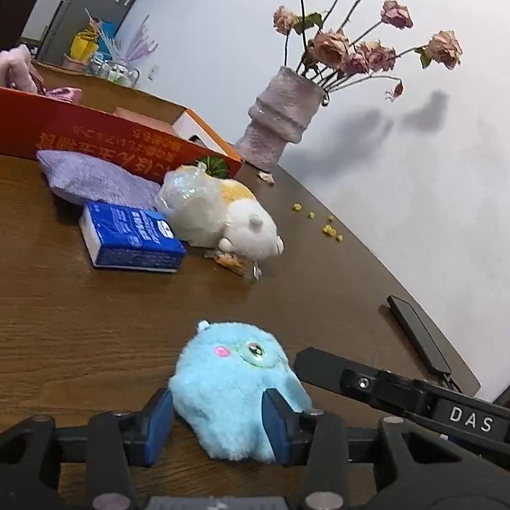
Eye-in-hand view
Query: wondering how long the blue tissue pack at <129, 238> is
[A] 4.0 cm [B] 7.6 cm
Result: [B]
Query: Could you estimate how far the blue plush is from the camera?
[A] 9.6 cm [B] 18.0 cm
Result: [B]
Query: Give the depth of the blue tissue pack at <129, 238> relative to the camera.
[A] 25.8 cm [B] 51.9 cm [C] 104.5 cm [D] 210.5 cm
Result: [A]
Query: I'd like the distance from the camera to the orange-rimmed cardboard box.
[A] 117.7 cm [B] 244.6 cm [C] 27.2 cm [D] 56.6 cm
Result: [C]
